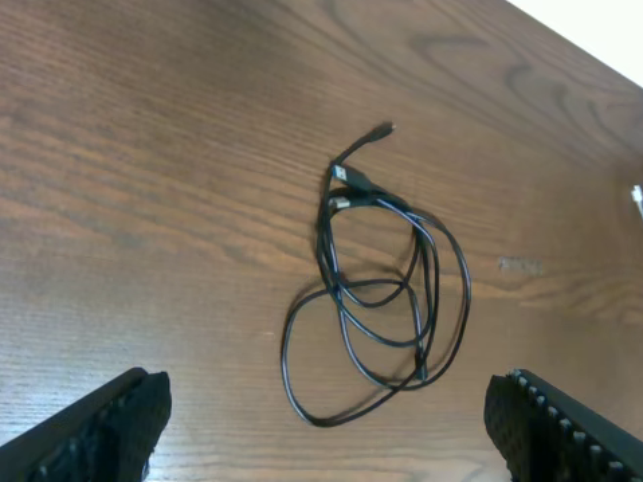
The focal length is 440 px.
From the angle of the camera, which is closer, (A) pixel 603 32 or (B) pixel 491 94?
(B) pixel 491 94

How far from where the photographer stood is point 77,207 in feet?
0.974

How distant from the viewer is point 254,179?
355 mm

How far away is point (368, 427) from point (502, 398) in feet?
1.103

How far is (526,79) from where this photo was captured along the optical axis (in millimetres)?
515

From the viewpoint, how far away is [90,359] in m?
0.299

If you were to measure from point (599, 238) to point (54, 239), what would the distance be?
623mm

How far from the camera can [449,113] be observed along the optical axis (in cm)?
45.6

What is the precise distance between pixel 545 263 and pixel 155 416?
0.528 meters

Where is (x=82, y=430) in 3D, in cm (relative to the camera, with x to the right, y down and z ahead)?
(-3.7, 2.9, 6.8)

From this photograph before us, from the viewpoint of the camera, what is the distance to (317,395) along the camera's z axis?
377 millimetres

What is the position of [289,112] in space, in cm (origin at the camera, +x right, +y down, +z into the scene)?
(-2.7, -10.9, 37.1)

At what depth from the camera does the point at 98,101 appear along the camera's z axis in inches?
11.95

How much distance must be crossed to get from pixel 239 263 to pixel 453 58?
316 millimetres

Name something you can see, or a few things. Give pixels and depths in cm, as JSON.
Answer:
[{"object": "table", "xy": [100, 159], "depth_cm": 30.3}]

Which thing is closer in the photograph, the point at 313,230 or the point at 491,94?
the point at 313,230

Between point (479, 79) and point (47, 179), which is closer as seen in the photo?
point (47, 179)

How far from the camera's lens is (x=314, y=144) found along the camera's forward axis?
0.381 meters
